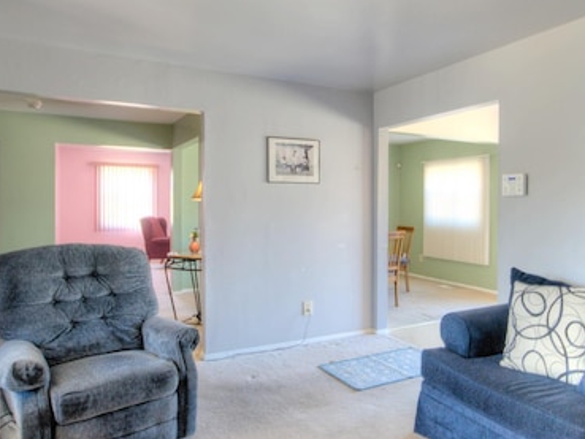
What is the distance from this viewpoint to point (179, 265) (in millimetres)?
6768

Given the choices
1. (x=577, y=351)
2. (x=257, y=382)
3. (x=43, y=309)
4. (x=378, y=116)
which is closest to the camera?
(x=577, y=351)

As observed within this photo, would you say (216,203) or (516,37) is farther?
(216,203)

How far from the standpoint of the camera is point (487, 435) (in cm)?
209

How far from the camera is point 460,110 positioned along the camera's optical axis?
352 centimetres

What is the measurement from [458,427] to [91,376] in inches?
69.9

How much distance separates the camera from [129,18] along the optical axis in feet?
9.65

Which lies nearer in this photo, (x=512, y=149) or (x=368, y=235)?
(x=512, y=149)

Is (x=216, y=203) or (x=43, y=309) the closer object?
(x=43, y=309)

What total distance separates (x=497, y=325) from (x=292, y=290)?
2101 mm

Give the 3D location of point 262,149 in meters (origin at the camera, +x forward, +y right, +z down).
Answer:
(4.14, -0.24, -0.60)

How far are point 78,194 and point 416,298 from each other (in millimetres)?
6447

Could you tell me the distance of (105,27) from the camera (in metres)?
3.11

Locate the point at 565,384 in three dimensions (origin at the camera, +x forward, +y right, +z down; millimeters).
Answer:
(2045, 1252, 757)

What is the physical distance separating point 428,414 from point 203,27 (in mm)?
2614

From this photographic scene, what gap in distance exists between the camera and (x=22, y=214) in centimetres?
654

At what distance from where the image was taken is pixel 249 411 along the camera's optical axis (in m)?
2.96

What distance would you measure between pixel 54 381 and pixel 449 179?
6.06 m

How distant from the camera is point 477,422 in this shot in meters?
2.14

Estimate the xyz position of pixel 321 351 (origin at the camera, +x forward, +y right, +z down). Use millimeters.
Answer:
(4093, 262, 1132)

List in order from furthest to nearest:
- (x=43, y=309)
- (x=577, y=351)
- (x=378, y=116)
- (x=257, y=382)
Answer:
(x=378, y=116) → (x=257, y=382) → (x=43, y=309) → (x=577, y=351)

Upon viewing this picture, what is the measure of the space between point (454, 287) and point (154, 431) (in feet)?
17.8

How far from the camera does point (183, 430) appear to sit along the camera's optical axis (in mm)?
2625
